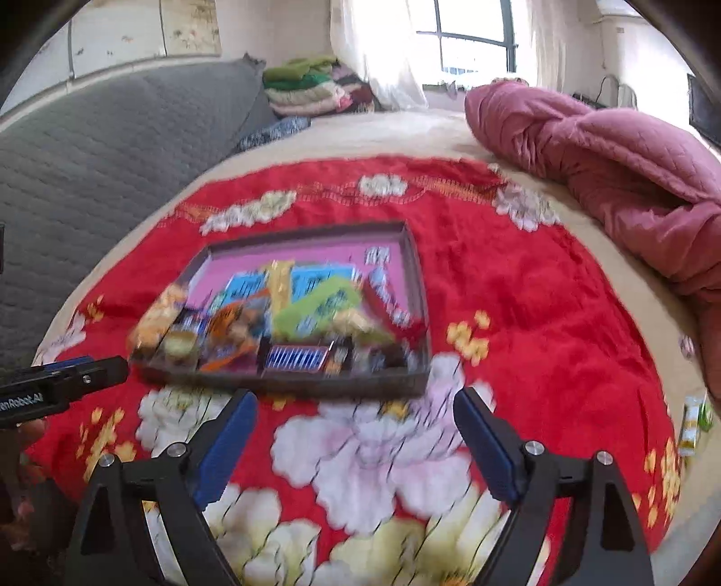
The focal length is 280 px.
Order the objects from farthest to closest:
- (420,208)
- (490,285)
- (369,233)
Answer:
(420,208), (369,233), (490,285)

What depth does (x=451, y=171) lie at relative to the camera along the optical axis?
18.03 inches

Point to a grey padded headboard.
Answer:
(113, 149)

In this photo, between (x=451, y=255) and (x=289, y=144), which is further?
(x=289, y=144)

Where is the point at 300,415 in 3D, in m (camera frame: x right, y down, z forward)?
(-0.044, 0.077, 0.202)

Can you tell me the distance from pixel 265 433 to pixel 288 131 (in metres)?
1.399

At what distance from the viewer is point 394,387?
0.648 ft

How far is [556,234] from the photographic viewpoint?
35.5 cm

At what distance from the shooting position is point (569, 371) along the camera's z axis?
18.6cm

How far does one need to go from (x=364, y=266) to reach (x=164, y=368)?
246 millimetres

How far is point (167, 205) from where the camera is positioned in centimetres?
67.6

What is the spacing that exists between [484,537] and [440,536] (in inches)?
1.13

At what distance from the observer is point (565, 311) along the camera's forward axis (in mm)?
240

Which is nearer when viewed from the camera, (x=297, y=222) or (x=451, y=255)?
(x=451, y=255)

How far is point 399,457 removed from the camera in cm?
17.0

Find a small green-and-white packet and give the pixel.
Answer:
[694,424]

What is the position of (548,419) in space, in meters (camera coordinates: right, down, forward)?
(0.145, 0.079, 0.163)

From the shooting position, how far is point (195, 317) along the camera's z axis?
0.263 meters

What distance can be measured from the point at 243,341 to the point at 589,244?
1.734 feet
